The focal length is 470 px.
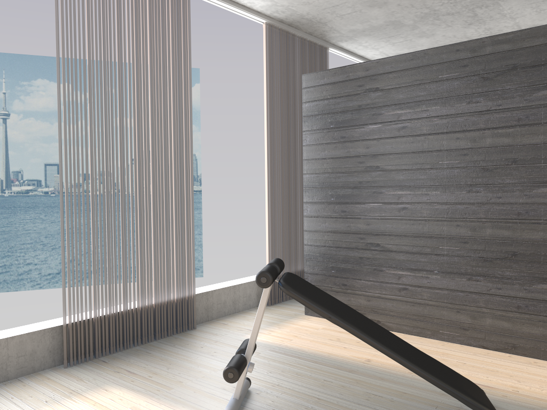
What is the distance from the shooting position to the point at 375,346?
7.04 feet

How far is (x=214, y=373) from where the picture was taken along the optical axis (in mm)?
2900

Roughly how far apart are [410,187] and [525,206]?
80cm

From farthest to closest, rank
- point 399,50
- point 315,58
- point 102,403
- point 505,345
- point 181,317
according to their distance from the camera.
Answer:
point 399,50
point 315,58
point 181,317
point 505,345
point 102,403

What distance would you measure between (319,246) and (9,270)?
30.4 metres

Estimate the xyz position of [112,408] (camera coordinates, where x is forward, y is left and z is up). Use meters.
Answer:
(2.45, 0.83, -1.05)

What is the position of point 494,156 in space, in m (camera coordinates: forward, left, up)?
(3.20, -1.49, 0.33)

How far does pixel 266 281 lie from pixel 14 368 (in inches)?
70.7

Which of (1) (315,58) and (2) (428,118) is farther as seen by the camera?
(1) (315,58)

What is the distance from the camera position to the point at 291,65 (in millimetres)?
4834

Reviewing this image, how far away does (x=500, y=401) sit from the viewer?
248cm

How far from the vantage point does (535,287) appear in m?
3.07

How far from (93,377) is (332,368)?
1.47 meters

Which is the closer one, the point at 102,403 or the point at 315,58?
the point at 102,403

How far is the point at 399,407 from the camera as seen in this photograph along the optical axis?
242cm

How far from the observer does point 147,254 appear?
11.5ft

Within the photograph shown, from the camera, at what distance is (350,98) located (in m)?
3.89

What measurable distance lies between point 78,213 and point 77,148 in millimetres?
427

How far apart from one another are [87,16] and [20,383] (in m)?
2.33

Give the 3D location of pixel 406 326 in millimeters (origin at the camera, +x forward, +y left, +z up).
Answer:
(3644, -1021, -935)

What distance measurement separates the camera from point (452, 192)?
133 inches

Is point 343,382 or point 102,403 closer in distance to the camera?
point 102,403

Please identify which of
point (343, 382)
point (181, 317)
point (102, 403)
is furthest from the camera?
point (181, 317)
